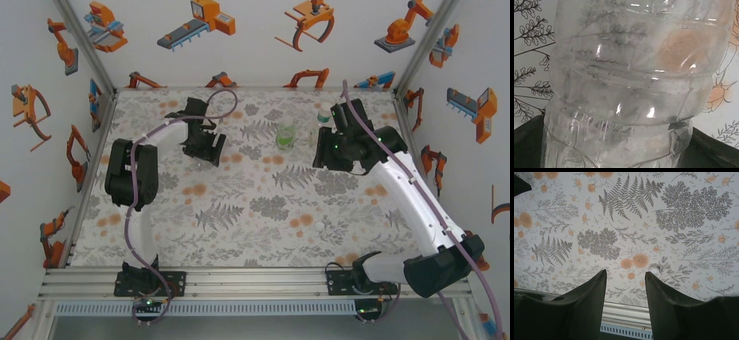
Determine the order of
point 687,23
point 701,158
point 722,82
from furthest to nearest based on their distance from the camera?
point 722,82, point 687,23, point 701,158

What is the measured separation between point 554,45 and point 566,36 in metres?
0.014

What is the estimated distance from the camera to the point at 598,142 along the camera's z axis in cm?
10.4

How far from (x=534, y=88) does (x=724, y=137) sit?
0.427ft

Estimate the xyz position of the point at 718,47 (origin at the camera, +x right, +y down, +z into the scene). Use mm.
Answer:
(48, -19, 140)

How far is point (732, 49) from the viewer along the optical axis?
14.9 cm

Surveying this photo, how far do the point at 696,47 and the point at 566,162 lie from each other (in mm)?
81

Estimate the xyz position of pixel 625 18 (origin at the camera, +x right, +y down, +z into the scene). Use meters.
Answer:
(0.000, -0.028, 0.111)

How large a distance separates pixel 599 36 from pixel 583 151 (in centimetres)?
4.9

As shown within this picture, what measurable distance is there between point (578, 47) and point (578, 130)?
0.119ft

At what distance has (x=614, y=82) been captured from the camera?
10.8 cm

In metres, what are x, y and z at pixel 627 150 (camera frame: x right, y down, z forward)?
(0.000, 0.027, 0.104)

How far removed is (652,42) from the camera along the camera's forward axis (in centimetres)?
11.4

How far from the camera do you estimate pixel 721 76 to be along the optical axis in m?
0.156

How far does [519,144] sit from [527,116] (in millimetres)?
56

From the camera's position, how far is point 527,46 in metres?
0.126

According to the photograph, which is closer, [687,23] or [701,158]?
[701,158]

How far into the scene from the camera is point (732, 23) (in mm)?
141

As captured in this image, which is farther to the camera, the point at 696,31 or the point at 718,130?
the point at 718,130

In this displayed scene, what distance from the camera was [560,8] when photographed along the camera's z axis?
0.389 feet

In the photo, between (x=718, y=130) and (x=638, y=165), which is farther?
(x=718, y=130)

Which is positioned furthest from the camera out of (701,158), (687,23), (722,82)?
(722,82)

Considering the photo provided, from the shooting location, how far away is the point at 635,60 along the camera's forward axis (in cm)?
11.2
